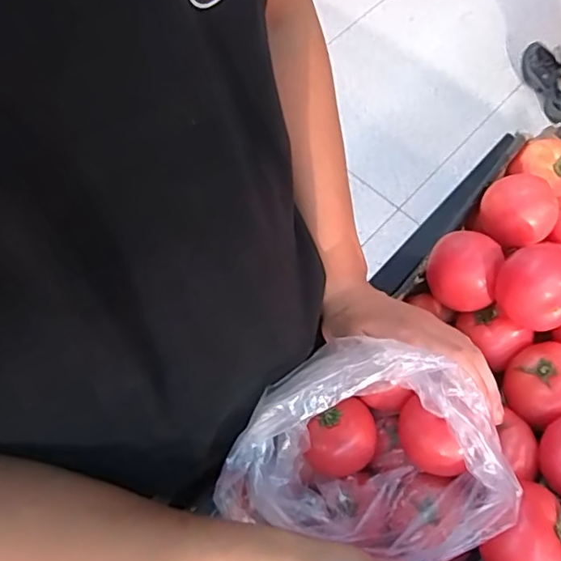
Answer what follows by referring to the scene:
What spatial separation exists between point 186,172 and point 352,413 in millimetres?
271

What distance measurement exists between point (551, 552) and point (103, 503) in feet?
0.975

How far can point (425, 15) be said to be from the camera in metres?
1.929

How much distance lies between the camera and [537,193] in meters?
0.516

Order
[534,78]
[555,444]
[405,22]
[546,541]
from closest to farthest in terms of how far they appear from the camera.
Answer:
[546,541]
[555,444]
[534,78]
[405,22]

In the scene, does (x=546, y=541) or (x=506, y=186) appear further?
(x=506, y=186)

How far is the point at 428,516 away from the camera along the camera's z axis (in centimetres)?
41.0

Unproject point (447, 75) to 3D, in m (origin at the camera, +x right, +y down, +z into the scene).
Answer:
(0.568, -0.698, 1.823)

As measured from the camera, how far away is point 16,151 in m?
0.201

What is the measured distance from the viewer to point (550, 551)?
0.369 metres

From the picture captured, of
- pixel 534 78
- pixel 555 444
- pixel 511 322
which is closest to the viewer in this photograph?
pixel 555 444

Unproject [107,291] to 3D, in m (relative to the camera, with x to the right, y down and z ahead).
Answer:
(-0.079, 0.005, 0.258)

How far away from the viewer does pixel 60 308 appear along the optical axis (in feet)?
0.813

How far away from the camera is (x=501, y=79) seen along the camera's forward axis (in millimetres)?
1768

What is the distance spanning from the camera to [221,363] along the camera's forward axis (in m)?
0.358

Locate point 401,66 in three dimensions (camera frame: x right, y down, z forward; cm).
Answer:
(42.1, -74.1, 186.3)

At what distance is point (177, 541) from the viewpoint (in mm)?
354

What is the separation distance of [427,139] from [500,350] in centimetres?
136.3

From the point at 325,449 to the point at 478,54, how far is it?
1.782 metres

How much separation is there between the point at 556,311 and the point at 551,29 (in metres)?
1.737

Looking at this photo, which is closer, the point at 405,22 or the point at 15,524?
the point at 15,524

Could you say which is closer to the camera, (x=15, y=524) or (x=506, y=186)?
(x=15, y=524)

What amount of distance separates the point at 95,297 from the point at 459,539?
0.296 meters
